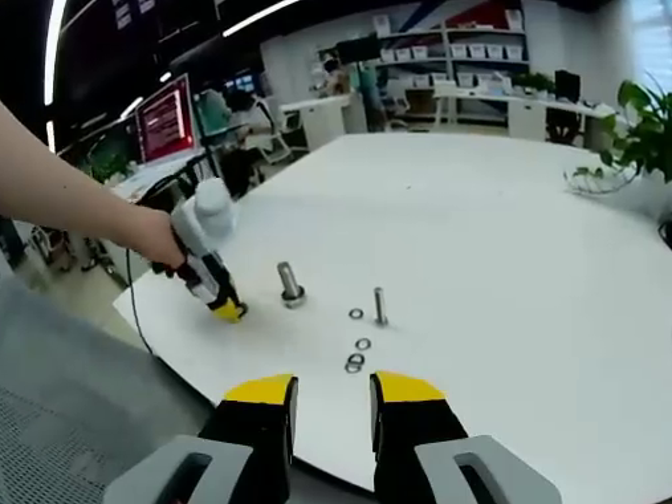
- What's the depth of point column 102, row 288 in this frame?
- 81.3 in.
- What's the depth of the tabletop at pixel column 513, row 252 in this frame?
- 15.3 in.
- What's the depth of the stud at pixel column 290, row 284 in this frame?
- 14.8 in.
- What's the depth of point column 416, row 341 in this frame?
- 12.0 in.
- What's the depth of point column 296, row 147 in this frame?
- 140.1 in.
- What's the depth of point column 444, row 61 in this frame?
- 145.8 in.
